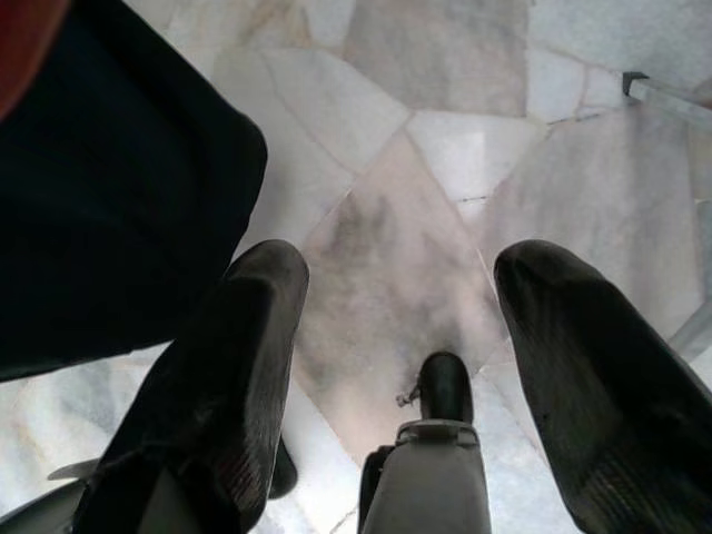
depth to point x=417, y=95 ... 658 millimetres
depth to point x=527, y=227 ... 624 millimetres
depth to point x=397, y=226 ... 655 millimetres
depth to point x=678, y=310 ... 588 millimetres
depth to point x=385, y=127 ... 665 millimetres
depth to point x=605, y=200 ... 609 millimetres
